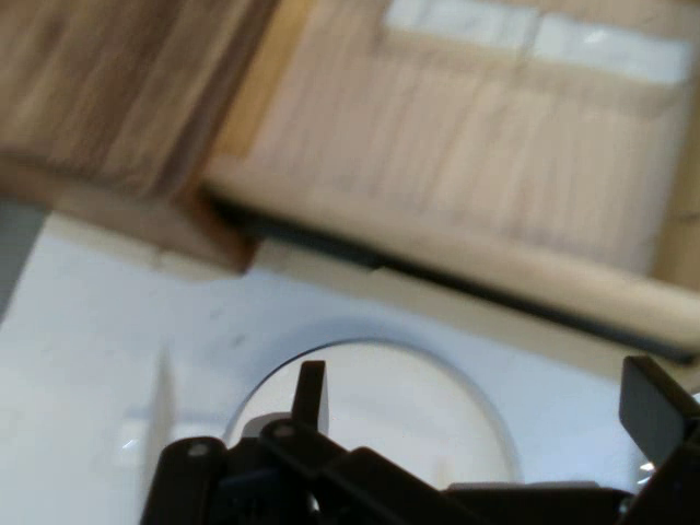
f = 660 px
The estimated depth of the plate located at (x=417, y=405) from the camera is 43 centimetres.
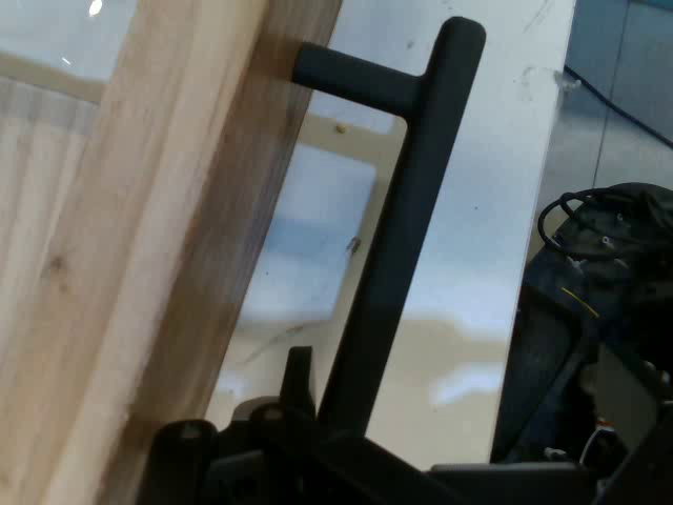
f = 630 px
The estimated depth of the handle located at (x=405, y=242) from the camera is 20 centimetres.
